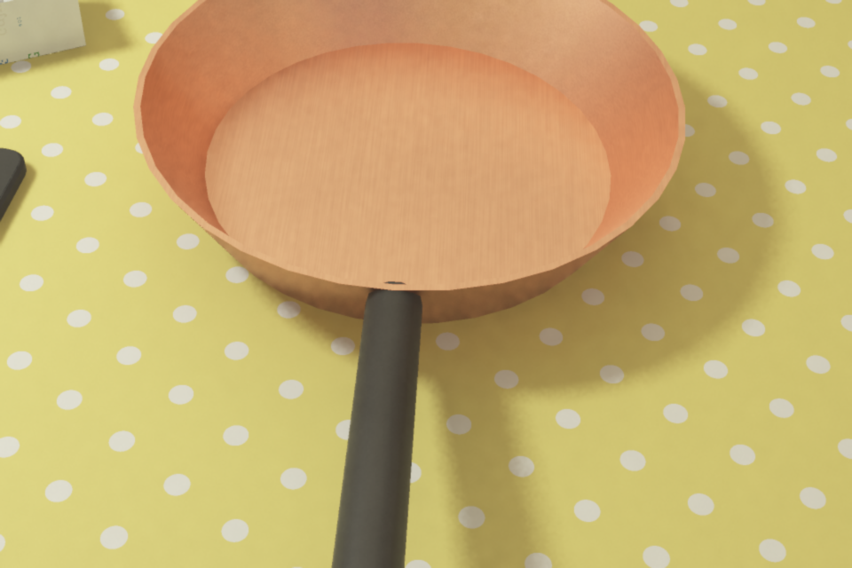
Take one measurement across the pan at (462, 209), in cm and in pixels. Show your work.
Real size ≈ 19.3 cm
Edges: (282, 292), (684, 108)
Apparent size = √((684 - 282)² + (292 - 108)²) = 442 px
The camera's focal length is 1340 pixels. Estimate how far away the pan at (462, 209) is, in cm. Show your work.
Depth = focal length × real size / apparent size = 1340 × 19.3 / 442 = 58.5 cm
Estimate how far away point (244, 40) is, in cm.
64.6
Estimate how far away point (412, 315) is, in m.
0.50
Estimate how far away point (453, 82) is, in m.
0.66
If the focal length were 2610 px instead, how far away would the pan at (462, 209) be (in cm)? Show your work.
Depth = focal length × real size / apparent size = 2610 × 19.3 / 442 = 114.0 cm
